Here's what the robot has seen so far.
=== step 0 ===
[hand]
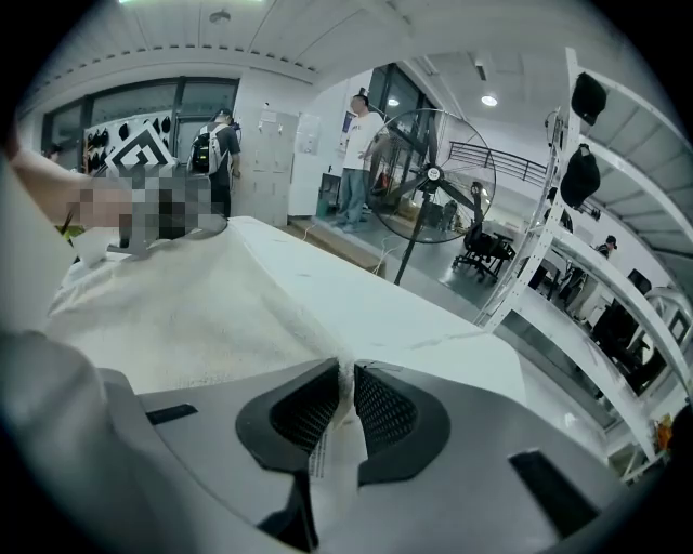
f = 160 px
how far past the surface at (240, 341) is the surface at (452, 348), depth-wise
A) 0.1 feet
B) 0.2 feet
A) 0.1 feet
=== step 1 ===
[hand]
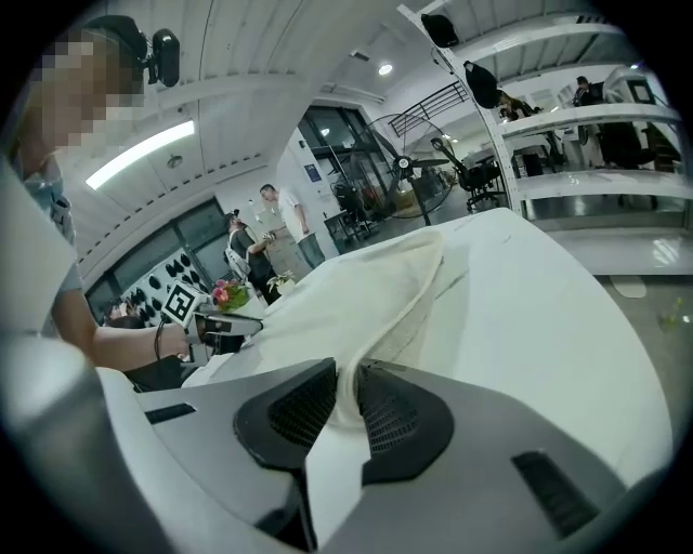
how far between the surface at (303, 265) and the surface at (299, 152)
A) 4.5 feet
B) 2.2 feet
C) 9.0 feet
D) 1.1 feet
C) 9.0 feet
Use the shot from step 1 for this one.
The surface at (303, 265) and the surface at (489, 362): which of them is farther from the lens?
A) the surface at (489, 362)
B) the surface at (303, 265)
B) the surface at (303, 265)
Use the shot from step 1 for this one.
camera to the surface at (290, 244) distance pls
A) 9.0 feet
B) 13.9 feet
A) 9.0 feet
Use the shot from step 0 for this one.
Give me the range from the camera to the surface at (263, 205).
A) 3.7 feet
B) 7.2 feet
B) 7.2 feet
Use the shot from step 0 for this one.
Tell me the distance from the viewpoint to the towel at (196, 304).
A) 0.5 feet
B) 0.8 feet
A) 0.5 feet
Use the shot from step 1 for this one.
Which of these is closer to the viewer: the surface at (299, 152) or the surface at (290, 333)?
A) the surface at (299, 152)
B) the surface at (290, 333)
B) the surface at (290, 333)
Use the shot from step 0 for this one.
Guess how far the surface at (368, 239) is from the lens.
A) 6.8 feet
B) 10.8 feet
A) 6.8 feet
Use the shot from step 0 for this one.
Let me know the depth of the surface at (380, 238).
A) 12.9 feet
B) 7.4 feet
B) 7.4 feet
